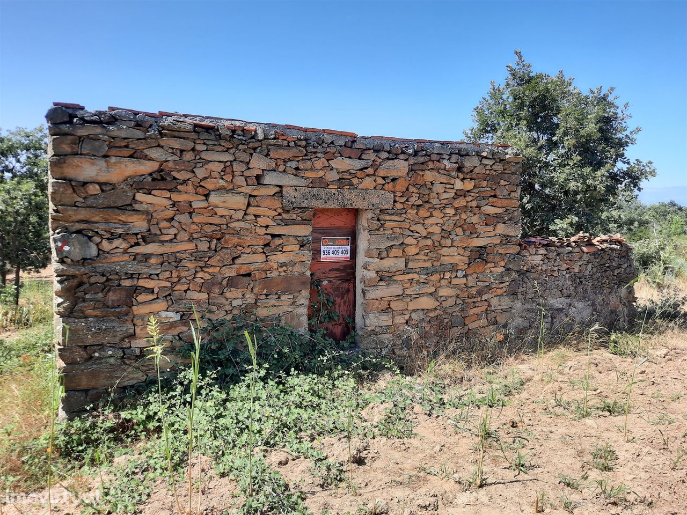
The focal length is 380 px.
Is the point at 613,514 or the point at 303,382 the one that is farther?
the point at 303,382

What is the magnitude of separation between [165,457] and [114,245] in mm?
2114

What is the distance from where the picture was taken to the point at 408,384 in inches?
172

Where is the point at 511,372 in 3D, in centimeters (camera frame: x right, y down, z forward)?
(216, 147, 488)

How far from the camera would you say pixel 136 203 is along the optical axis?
156 inches

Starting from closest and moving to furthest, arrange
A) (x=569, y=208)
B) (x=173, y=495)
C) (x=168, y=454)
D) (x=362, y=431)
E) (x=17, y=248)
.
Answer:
(x=168, y=454) → (x=173, y=495) → (x=362, y=431) → (x=17, y=248) → (x=569, y=208)

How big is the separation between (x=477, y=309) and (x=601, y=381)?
69.8 inches

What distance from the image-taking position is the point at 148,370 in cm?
406

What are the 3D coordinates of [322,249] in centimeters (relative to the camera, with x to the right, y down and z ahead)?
(-29, -10, 511)

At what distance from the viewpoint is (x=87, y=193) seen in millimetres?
3764

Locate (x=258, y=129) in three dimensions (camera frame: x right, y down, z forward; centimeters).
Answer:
(-97, -148, 438)

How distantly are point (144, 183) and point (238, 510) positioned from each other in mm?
3176

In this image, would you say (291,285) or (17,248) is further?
(17,248)

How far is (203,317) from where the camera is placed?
432 cm

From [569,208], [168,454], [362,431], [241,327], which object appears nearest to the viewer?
[168,454]

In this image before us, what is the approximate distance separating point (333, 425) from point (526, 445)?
1.69 meters

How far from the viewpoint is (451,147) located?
5348mm

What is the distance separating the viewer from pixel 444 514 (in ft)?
8.44

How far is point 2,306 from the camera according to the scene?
656cm

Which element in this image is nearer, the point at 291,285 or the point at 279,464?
the point at 279,464

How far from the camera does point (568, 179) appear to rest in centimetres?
888

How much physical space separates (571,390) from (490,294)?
1.82 metres

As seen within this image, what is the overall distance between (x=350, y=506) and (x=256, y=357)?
214cm
